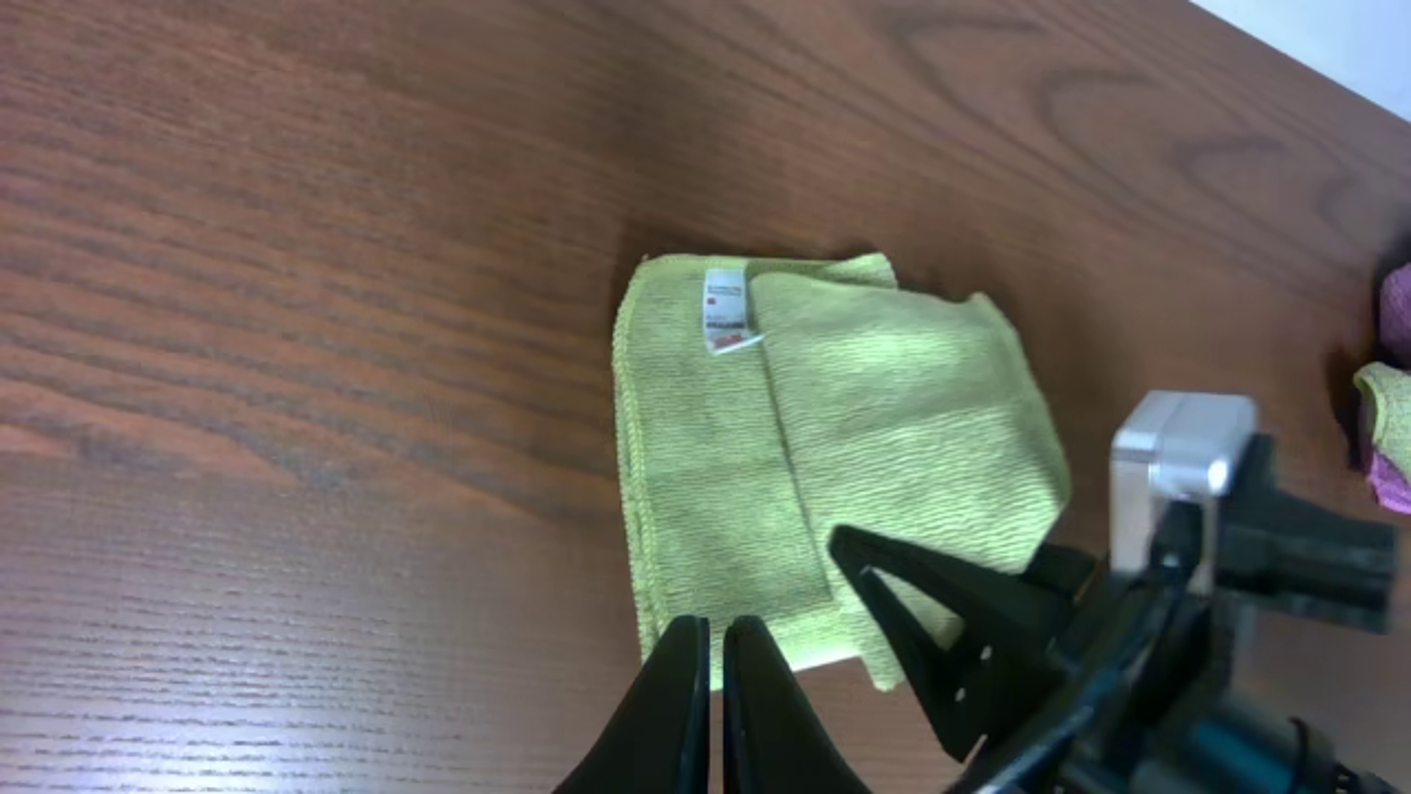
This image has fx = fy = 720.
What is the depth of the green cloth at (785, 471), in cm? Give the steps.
Physical size: about 15.1 cm
Endpoints: (621, 473), (1064, 468)
Apparent size = sqrt((1064 - 621)^2 + (473 - 468)^2) = 443 px
Distance from the camera = focal length * physical size / apparent size = 720 * 15.1 / 443 = 24.5 cm
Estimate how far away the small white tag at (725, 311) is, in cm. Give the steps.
Physical size: about 3.2 cm
Endpoints: (715, 270), (735, 349)
Apparent size = sqrt((735 - 715)^2 + (349 - 270)^2) = 81 px
Distance from the camera = focal length * physical size / apparent size = 720 * 3.2 / 81 = 28.4 cm
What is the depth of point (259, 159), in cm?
23.4
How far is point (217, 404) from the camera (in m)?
0.22
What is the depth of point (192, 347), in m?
0.22
